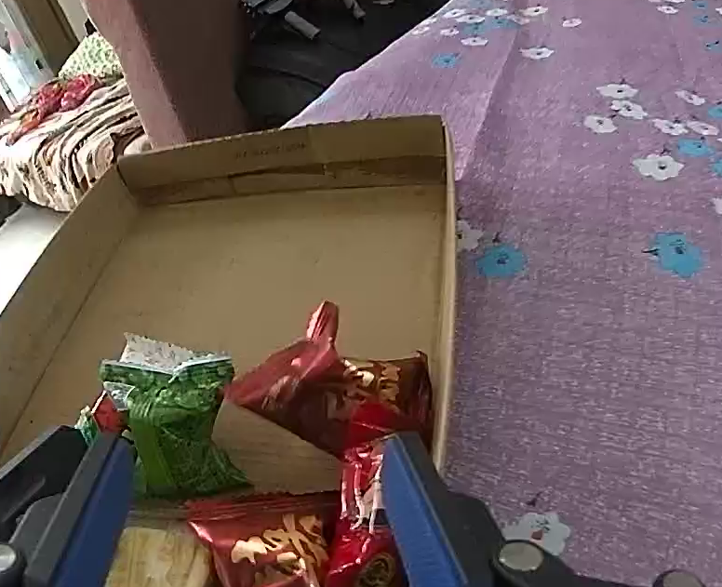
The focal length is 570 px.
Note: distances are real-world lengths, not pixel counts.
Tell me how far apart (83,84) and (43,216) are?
62.7cm

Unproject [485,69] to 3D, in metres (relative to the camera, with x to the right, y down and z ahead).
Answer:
(0.096, -0.163, 0.393)

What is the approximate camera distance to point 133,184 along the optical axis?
0.331 meters

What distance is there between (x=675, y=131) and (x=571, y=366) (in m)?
0.181

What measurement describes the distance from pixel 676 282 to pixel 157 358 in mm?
215

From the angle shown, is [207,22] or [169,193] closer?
[169,193]

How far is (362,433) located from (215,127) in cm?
128.8

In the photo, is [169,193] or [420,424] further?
[169,193]

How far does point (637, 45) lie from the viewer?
1.258ft

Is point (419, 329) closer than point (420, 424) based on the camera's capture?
No

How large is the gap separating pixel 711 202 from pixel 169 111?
1.234 metres

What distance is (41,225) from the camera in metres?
2.167

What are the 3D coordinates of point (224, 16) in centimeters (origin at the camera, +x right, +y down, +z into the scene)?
(-30.3, -66.4, 122.2)

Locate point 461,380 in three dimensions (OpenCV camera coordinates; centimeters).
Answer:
(3.9, 3.3, 21.5)

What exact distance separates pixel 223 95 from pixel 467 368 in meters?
1.259

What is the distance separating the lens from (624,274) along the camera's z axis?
232mm

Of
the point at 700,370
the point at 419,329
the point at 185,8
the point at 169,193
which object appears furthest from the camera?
the point at 185,8

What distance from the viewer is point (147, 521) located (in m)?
0.167

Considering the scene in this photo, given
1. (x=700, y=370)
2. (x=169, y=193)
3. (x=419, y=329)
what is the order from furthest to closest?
(x=169, y=193) → (x=419, y=329) → (x=700, y=370)

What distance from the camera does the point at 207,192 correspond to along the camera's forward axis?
32.8 cm

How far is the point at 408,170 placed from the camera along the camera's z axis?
0.979 feet

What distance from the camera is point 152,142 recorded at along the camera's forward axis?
1.377m

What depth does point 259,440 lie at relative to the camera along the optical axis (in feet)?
0.679
